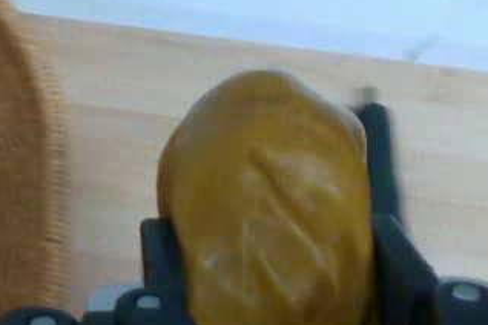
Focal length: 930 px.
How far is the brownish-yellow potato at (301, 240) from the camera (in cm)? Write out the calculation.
Actual size ~ 3.7 cm
Edge pixels: (181, 249), (371, 235)
Size in pixels = sqrt((371 - 181)**2 + (249 - 235)**2) = 191 px
Distance = focal length * actual size / size in pixels = 930 * 3.7 / 191 = 18.0 cm
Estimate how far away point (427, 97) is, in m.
0.452
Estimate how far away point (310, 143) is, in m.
0.183
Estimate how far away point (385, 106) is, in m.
0.451
